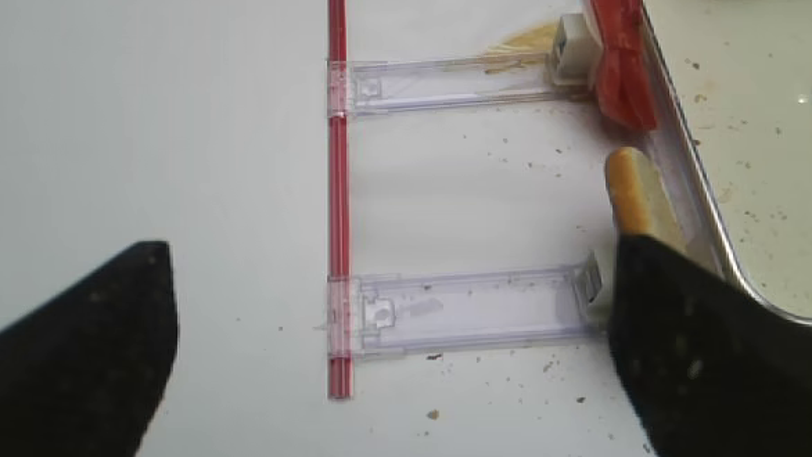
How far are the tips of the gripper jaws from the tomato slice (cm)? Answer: 26.3 centimeters.
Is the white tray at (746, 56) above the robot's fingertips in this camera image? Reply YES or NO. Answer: YES.
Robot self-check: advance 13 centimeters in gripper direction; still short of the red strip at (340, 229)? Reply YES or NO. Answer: YES.
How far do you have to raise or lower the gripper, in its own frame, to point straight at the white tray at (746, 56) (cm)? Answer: Down 3.7 centimeters.
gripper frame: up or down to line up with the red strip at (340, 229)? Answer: Down.
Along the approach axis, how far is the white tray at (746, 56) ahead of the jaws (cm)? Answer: 28.6 centimeters.
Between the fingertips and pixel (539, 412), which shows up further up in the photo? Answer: The fingertips.
